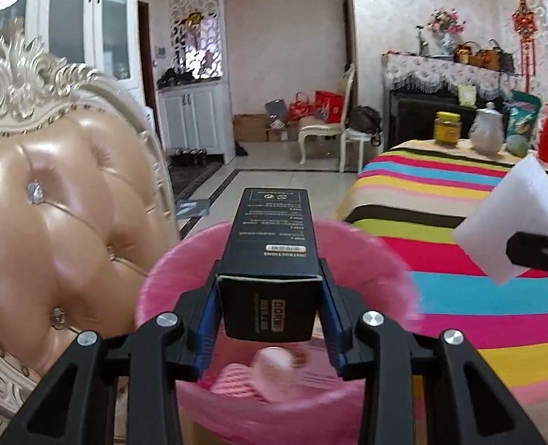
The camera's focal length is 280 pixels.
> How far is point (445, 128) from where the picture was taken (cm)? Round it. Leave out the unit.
72
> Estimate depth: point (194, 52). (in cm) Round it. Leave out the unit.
281
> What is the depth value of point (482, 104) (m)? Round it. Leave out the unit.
1.87
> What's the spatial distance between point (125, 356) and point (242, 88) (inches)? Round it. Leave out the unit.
170
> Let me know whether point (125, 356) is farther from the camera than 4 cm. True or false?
True.
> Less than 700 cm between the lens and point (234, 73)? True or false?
True.
